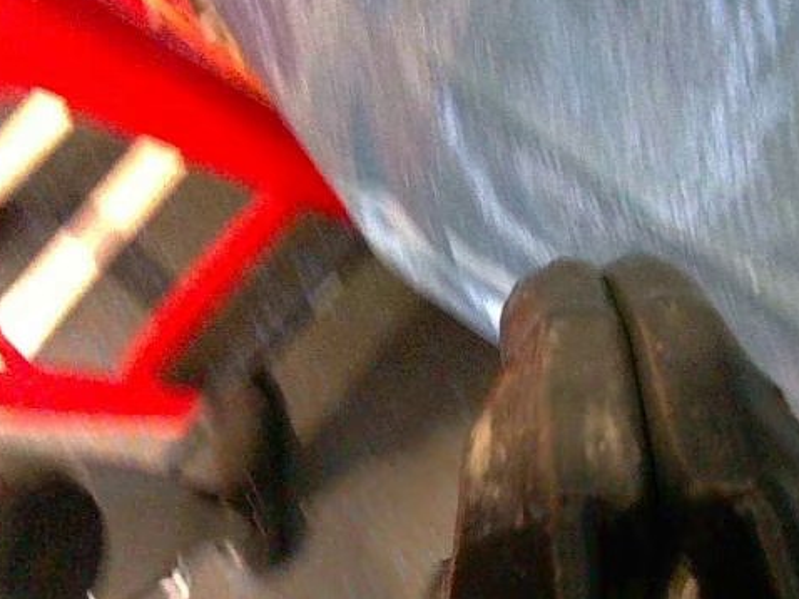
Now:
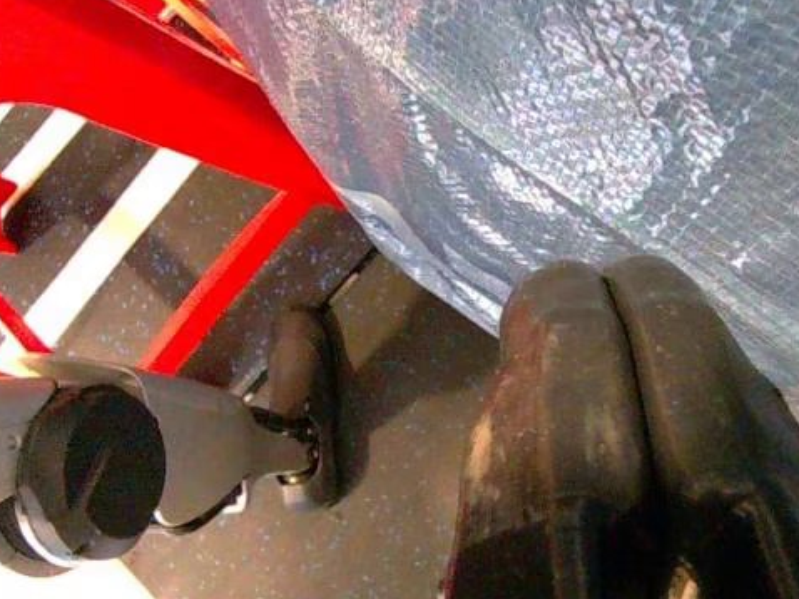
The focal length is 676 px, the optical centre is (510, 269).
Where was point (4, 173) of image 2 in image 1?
out of view
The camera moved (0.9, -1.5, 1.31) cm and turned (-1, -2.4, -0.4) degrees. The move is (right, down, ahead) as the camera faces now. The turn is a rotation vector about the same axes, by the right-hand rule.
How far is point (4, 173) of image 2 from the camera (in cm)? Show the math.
Same point in image 1: out of view, so can't triangulate
Estimated depth: about 80.8 cm
